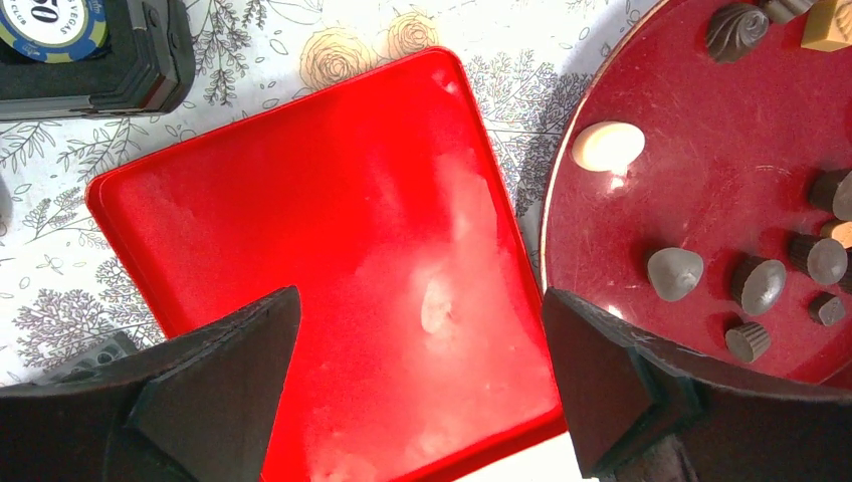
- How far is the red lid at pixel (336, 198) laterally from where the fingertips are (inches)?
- 1.9 in to the left
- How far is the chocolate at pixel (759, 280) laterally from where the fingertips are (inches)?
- 8.0 in to the right
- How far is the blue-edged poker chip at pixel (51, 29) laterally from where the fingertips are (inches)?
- 5.5 in to the left
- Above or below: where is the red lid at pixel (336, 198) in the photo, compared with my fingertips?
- above
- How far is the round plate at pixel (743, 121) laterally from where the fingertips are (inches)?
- 7.5 in to the right
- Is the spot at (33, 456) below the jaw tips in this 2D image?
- yes
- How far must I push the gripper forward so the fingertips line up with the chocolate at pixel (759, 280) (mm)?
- 68 mm
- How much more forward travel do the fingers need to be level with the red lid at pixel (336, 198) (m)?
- 0.090 m
